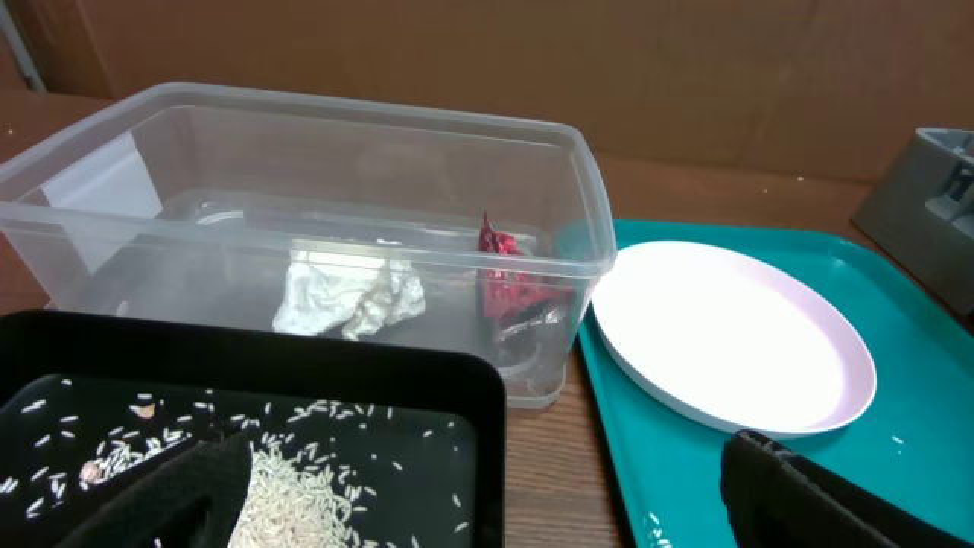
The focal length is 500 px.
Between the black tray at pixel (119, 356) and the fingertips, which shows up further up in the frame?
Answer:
the black tray at pixel (119, 356)
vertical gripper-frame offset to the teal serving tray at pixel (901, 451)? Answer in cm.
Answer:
15.2 centimetres down
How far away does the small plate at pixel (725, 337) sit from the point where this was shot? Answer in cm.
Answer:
35.3 centimetres
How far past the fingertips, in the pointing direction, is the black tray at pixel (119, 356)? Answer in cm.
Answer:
14.9 centimetres
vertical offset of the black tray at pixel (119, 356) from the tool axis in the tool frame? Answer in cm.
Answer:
8.5 centimetres down
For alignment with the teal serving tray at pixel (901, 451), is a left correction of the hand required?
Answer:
nope
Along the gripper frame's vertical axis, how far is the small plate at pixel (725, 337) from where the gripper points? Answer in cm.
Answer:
12.3 centimetres down
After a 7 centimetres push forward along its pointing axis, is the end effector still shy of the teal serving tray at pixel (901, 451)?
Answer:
yep
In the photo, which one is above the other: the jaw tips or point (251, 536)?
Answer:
the jaw tips
